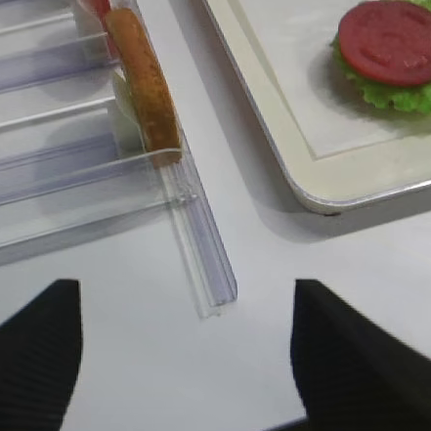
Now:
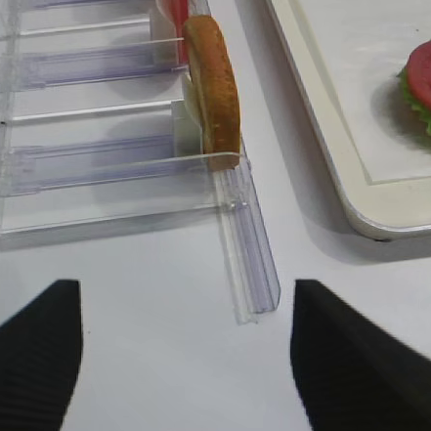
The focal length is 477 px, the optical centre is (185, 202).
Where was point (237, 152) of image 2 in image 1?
[177, 148]
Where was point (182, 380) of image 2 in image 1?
[151, 384]
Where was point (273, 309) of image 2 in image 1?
[233, 299]
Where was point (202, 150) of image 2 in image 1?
[144, 148]
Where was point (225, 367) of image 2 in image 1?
[192, 365]
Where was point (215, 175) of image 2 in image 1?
[162, 170]
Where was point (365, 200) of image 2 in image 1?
[311, 176]
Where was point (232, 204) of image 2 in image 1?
[182, 198]
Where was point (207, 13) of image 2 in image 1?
out of view
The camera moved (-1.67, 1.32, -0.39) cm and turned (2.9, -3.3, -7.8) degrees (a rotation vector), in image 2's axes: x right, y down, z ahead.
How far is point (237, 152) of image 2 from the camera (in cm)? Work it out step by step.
In image 1: (177, 148)
Lens distortion: small
Without the rotation = (177, 148) rotated by (-2.9, 3.3, 7.8) degrees = (210, 174)
Parallax in x = 210 − 237 = -27 px
Pixels from centre = 210 − 185 = 25 px
Depth = (focal length × move right − pixels from centre × move ahead) / parallax = (477 × (-1.67) − 25 × (-0.39)) / (-27) = (-796.59 − (-9.75)) / (-27) = -786.84 / (-27) = 29.1 cm
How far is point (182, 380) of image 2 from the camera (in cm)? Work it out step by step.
In image 1: (151, 384)
Lens distortion: small
Without the rotation = (151, 384) rotated by (-2.9, 3.3, 7.8) degrees = (152, 407)
Parallax in x = 152 − 182 = -30 px
Pixels from centre = 152 − 185 = -33 px
Depth = (focal length × move right − pixels from centre × move ahead) / parallax = (477 × (-1.67) − (-33) × (-0.39)) / (-30) = (-796.59 − 12.87) / (-30) = -809.46 / (-30) = 27.0 cm
